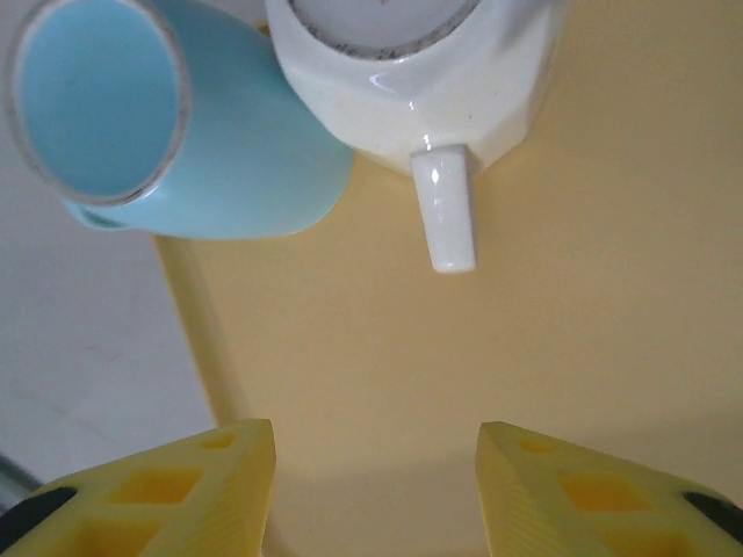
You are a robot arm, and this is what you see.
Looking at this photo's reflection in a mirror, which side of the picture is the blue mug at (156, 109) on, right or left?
right

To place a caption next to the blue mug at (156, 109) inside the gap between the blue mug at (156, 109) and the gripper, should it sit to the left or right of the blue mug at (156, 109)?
right

